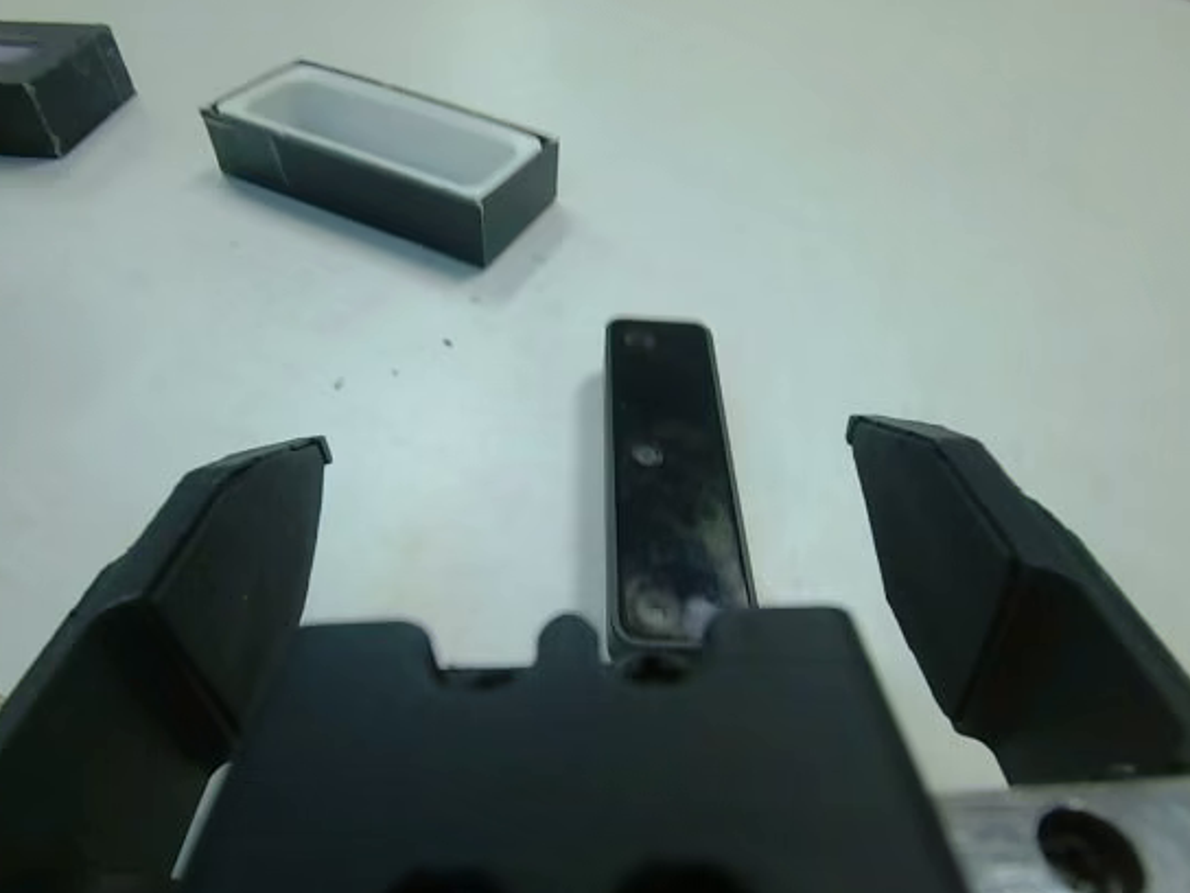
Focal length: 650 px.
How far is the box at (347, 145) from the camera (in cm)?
20.9
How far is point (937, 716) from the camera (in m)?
0.12
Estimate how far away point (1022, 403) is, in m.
0.18
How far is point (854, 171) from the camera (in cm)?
25.7
